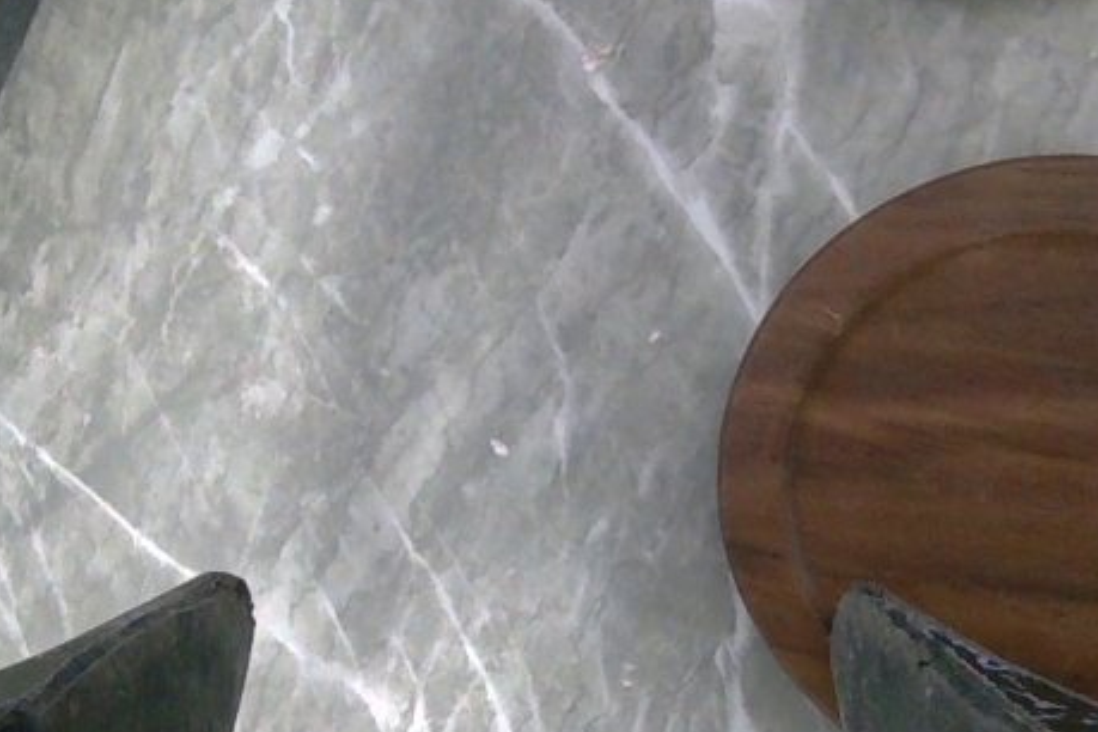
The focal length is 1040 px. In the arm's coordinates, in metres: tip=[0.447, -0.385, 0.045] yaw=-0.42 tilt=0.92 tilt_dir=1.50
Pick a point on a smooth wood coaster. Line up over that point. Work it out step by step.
Smooth wood coaster: at (1077, 429)
Spot straight below the gripper: (612, 567)
Offset right in the picture ~ 0.070 m
Offset up in the picture ~ 0.025 m
Picture right, in the arm's axes = (cos(yaw), sin(yaw)) = (cos(-0.42), sin(-0.42)) = (0.913, -0.408)
Picture up, in the arm's axes = (-sin(yaw), cos(yaw)) = (0.408, 0.913)
Move = offset right * picture right + offset up * picture up = 0.070 * (0.913, -0.408) + 0.025 * (0.408, 0.913) = (0.074, -0.006) m
Target = tip + move = (0.447, -0.385) + (0.074, -0.006) = (0.521, -0.391) m
Distance to move = sqrt(0.074**2 + (-0.006)**2) = 0.074 m
Lined up to begin with (within 0.02 m)? 0.074 >= 0.02, so no
